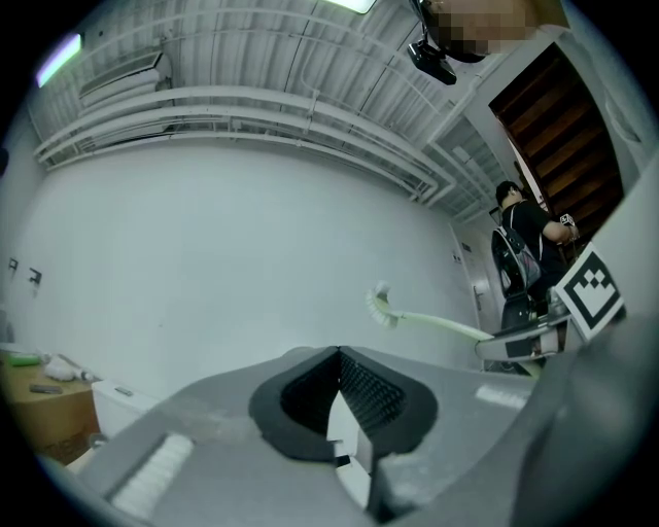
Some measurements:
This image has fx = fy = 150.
Is the spot at pixel (362, 259) further away from the camera than the spot at pixel (414, 270)?
=> No
How far apart are the spot at pixel (414, 270) and the spot at pixel (362, 259) in real space, point to point? I need it in centimetres. No need to be exact.
=> 52
Would you say the spot at pixel (227, 251) is behind the spot at pixel (452, 203), depth-wise, from the camera's view?
=> No
Is the spot at pixel (286, 219) less than 40 centimetres out from the lens?
=> No
Which sits further from the lens, the spot at pixel (464, 306) or the spot at pixel (283, 178)?
=> spot at pixel (464, 306)
Work out how far the spot at pixel (464, 306) is from the spot at pixel (227, 251). I need it in centimetres. No need to be exact.
=> 217
